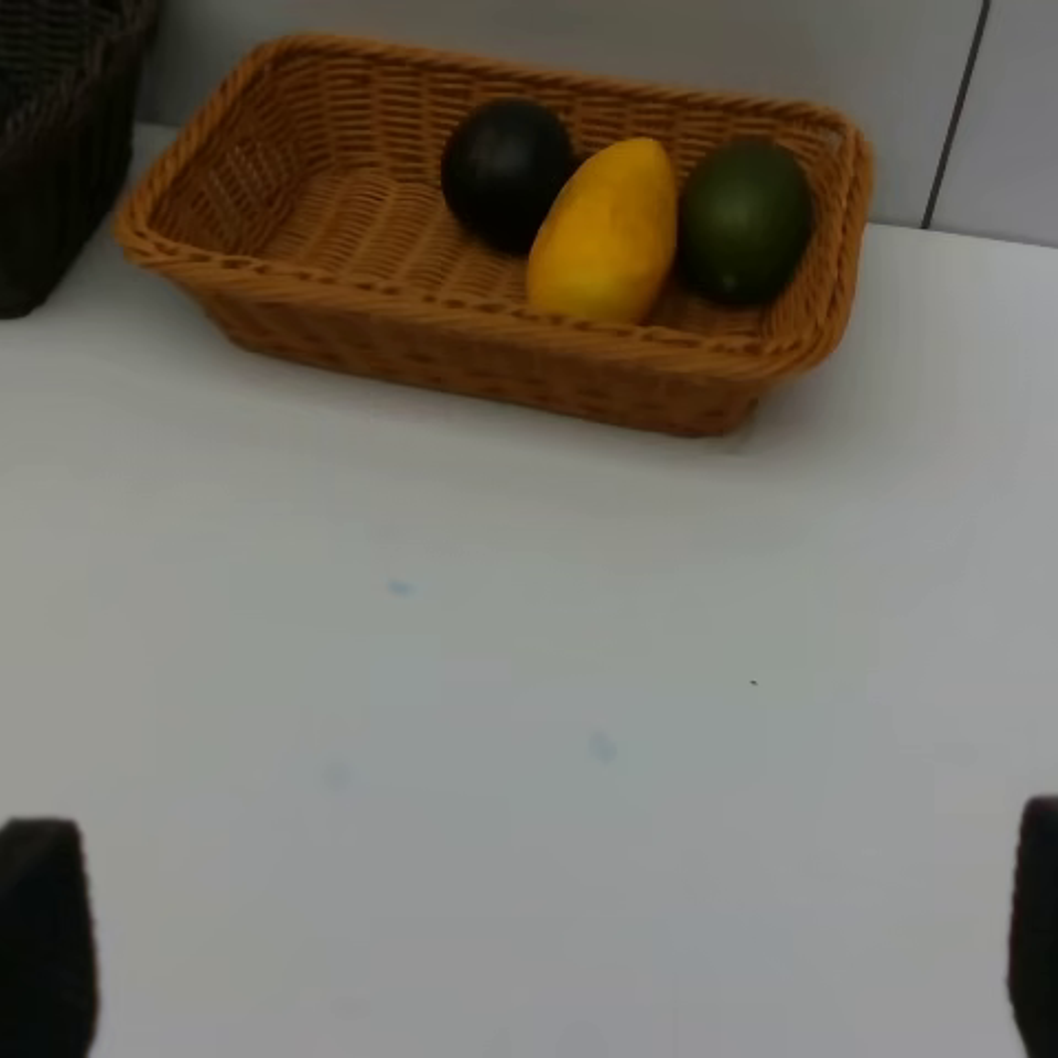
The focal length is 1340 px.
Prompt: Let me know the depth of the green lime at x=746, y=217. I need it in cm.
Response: 57.5cm

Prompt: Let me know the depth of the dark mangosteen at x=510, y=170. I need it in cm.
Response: 59.9cm

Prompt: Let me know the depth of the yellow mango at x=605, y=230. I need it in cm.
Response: 55.3cm

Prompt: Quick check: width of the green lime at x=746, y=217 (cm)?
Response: 5.7cm

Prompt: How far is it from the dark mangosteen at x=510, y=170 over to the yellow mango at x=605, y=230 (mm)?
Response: 71mm

